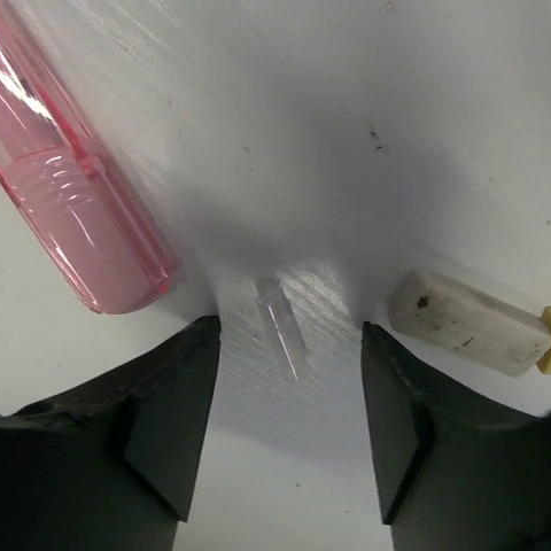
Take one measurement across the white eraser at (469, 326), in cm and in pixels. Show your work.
True size: about 2.2 cm
Edges: (459, 354), (483, 292)
Size in the image = sqrt((483 - 459)^2 + (354 - 292)^2) = 66 px
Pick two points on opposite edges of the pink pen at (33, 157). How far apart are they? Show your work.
True size: about 2.5 cm
Edges: (0, 180), (84, 125)
Size in the image = sqrt((84 - 0)^2 + (180 - 125)^2) = 100 px
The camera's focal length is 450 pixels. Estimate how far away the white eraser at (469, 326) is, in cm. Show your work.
Distance = focal length * true size / size in the image = 450 * 2.2 / 66 = 15.0 cm
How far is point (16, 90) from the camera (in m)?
0.101
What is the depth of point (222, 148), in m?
0.118
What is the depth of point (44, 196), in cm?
11.1
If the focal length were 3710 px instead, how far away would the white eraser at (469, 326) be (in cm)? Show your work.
Distance = focal length * true size / size in the image = 3710 * 2.2 / 66 = 123.7 cm
